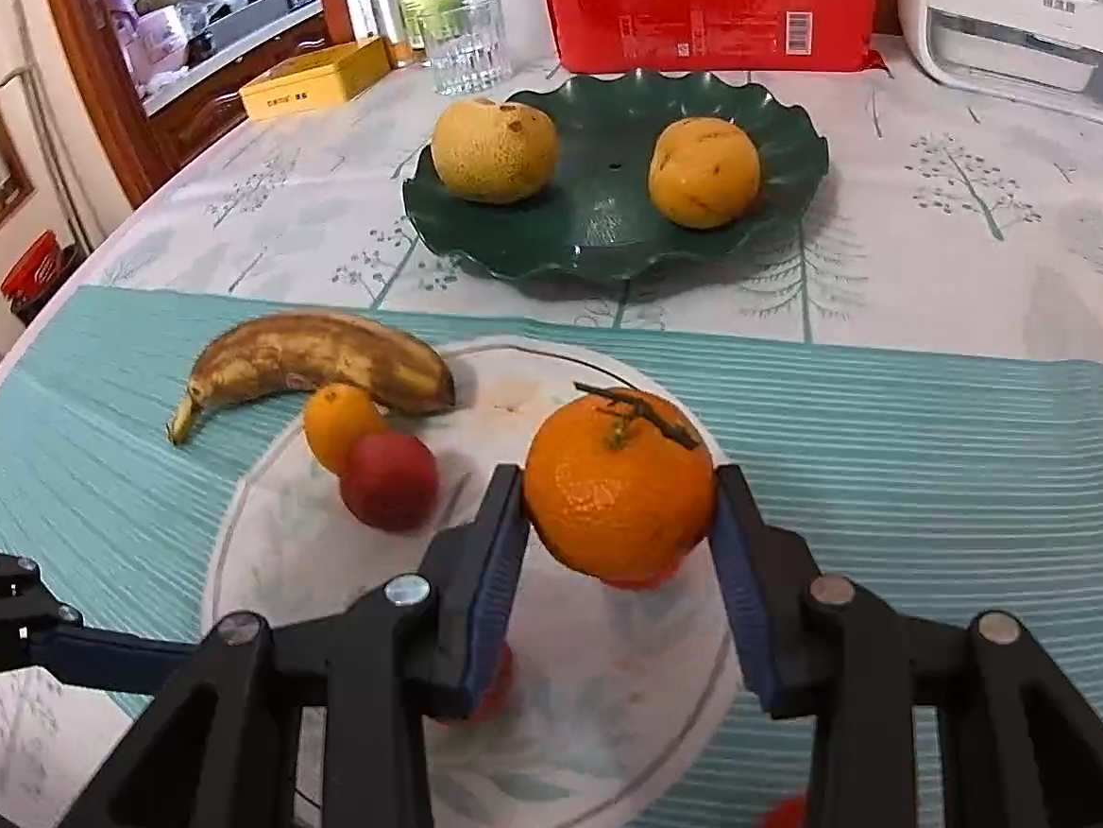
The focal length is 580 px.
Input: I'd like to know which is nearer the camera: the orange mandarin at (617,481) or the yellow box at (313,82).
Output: the orange mandarin
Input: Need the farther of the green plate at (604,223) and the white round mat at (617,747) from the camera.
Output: the green plate
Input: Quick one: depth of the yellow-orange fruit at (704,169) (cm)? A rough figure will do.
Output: 25 centimetres
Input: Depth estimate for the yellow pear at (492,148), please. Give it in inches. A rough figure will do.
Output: 11 inches
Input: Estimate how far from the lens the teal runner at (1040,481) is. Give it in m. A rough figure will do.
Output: 0.16 metres
